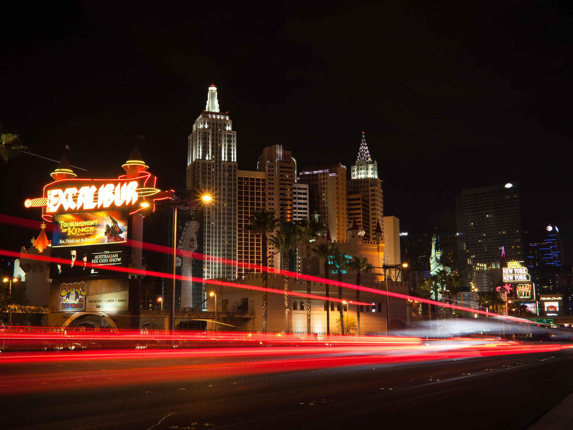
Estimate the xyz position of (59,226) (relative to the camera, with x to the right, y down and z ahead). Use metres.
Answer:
(-23.80, 1.24, 56.84)

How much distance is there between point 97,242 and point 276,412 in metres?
48.0

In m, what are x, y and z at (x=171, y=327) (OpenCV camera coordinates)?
(-6.63, 6.50, 31.28)

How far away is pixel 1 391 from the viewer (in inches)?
510

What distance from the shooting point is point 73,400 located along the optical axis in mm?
12020

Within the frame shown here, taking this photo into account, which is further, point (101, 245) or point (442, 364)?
point (101, 245)

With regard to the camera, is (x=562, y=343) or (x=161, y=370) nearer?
(x=161, y=370)

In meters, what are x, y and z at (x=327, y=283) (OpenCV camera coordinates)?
(5.28, 8.91, 70.79)

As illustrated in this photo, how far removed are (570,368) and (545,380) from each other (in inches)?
282

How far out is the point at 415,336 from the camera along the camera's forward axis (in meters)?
71.4

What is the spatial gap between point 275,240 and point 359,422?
175ft

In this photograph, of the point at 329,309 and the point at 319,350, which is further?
the point at 329,309

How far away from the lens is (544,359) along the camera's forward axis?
33.0m

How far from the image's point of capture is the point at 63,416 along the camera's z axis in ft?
33.4

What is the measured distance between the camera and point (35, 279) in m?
73.5

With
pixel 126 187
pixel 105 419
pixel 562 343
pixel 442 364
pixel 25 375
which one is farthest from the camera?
pixel 562 343

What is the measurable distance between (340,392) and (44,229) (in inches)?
2784

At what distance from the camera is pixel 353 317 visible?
77176mm

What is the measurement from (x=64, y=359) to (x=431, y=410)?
17.5 metres

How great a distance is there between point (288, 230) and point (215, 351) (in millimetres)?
34374

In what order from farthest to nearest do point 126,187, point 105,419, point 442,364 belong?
point 126,187
point 442,364
point 105,419

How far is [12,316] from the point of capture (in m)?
68.6

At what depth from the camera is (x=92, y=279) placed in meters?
57.5
